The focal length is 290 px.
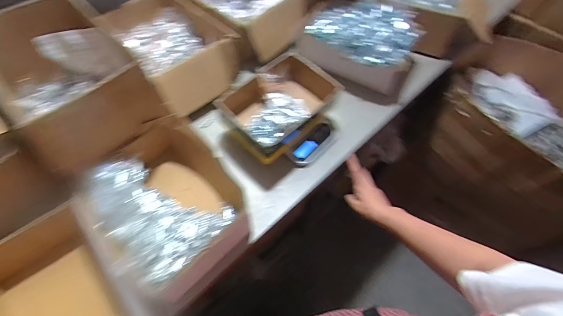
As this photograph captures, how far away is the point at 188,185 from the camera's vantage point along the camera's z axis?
2.159ft

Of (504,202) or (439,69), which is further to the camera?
(504,202)

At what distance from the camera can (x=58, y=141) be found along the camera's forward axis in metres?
0.574

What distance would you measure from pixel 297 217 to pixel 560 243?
3.341 feet

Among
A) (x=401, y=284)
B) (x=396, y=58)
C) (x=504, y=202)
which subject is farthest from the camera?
(x=401, y=284)

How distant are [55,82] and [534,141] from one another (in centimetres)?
153.9

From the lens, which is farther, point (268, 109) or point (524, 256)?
point (524, 256)

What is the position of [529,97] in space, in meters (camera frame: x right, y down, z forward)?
(0.945, -0.230, 1.147)

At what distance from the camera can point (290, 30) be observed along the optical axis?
2.586 ft

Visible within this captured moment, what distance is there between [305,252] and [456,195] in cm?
81.9

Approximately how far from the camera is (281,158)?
67.5 cm

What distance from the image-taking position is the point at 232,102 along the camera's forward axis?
729mm

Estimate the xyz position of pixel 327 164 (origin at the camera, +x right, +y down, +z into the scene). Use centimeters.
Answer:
(11.1, 1.7, 71.5)

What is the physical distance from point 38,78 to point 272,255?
1347mm

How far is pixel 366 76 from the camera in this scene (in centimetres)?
79.2

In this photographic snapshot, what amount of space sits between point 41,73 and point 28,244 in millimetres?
399

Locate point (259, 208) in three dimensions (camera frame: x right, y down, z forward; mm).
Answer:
(-51, 112, 634)

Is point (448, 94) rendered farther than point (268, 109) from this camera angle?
Yes

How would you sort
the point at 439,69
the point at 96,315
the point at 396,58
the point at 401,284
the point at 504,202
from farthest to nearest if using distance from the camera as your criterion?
the point at 401,284 > the point at 504,202 > the point at 439,69 > the point at 396,58 > the point at 96,315

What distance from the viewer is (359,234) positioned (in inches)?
58.91

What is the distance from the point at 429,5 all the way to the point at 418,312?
51.29 inches

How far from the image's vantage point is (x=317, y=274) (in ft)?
5.269

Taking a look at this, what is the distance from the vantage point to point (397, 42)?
2.562 feet
